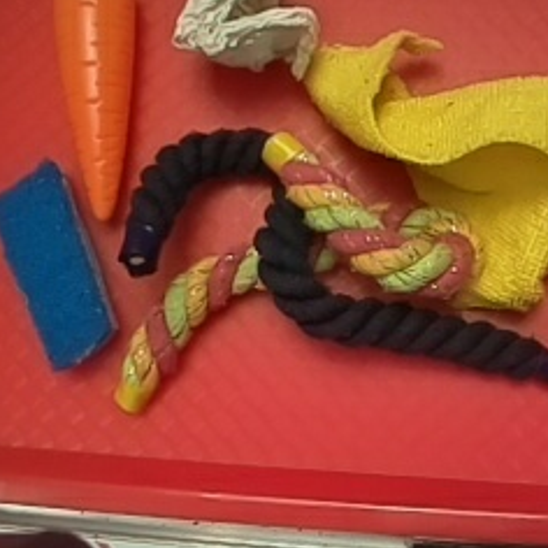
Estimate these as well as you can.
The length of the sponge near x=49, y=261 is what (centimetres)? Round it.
7 centimetres
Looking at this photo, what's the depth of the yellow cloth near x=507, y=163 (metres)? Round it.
0.26 metres
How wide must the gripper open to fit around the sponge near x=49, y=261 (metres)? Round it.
0.03 metres
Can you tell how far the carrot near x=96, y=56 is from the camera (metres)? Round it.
0.29 metres
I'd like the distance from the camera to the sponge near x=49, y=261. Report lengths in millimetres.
288 millimetres
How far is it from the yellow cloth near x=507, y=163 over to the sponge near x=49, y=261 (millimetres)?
174 millimetres
